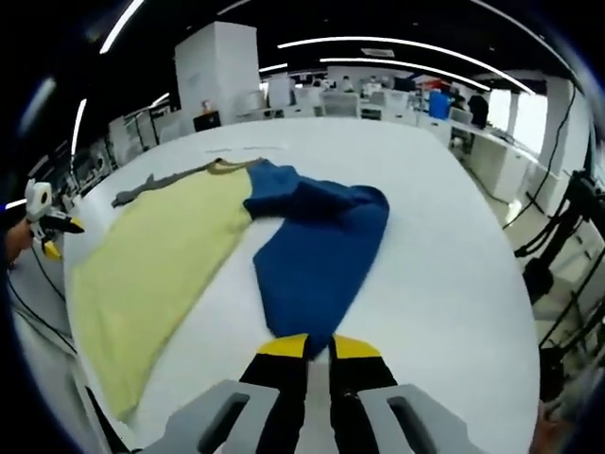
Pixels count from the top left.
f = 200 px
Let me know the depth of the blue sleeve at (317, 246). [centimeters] 17.9 cm
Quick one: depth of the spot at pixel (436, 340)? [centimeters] 10.6 cm
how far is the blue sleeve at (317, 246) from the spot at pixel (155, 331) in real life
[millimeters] 163 mm
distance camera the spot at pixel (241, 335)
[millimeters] 122 mm
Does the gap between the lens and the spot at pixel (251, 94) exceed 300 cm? No
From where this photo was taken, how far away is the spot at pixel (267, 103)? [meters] 2.169 m
